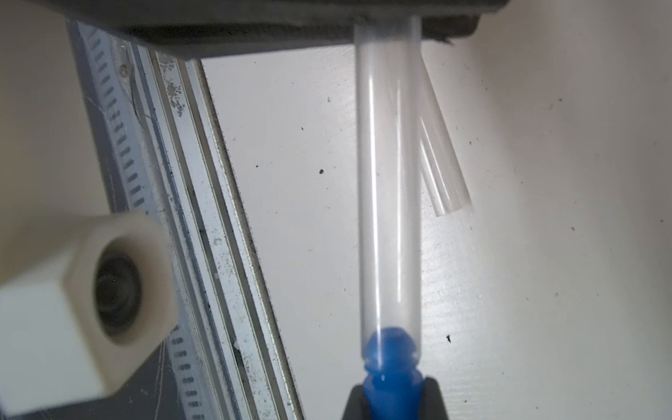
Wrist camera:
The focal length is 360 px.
(1) Which of the point at 282,382 or the point at 589,317 is the shorter distance from the camera?
Solution: The point at 589,317.
(2) Which of the point at 62,360 or the point at 602,161 is the shorter distance from the camera?
Solution: The point at 62,360.
(3) Which of the point at 569,245 or the point at 462,215 is the shorter distance from the camera?
Solution: The point at 569,245.
(4) Let me know the depth of the point at 553,354.
Solution: 18.0 centimeters.
(5) What's the length of the vector from the point at 602,161 to the point at 462,215?
Solution: 7.2 centimeters.
